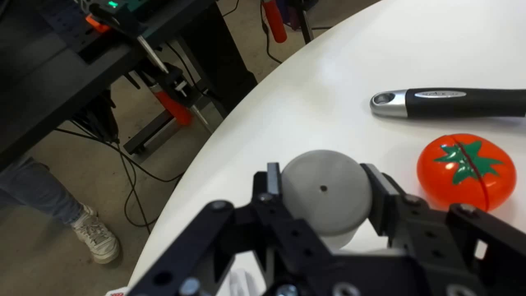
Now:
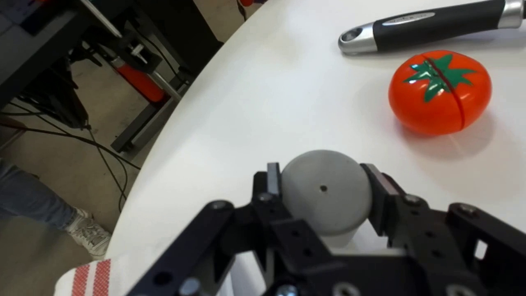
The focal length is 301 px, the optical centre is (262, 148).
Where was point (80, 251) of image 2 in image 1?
[81, 247]
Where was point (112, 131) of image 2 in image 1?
[126, 132]
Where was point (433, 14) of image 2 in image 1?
[464, 94]
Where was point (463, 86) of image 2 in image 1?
[490, 176]
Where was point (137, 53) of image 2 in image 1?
[180, 89]
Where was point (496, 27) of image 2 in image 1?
[523, 115]
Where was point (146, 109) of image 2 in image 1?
[161, 115]
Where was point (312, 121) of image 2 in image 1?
hidden
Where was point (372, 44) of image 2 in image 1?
[403, 111]
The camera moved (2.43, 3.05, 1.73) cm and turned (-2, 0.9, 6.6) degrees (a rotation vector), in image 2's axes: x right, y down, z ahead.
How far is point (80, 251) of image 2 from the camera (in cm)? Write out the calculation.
Same point in image 1: (81, 247)
Lens distortion: small
Corrected for the turn = (81, 247) rotated by (2, -0.9, -6.6) degrees = (89, 257)
Disparity in x = 89 - 80 = 9 px, too small to triangulate
Estimated depth: about 122.2 cm
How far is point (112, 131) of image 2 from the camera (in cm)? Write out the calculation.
Same point in image 1: (126, 132)
Lens distortion: small
Corrected for the turn = (126, 132) rotated by (2, -0.9, -6.6) degrees = (118, 137)
Disparity in x = 118 - 112 = 6 px, too small to triangulate
Estimated depth: about 153.9 cm
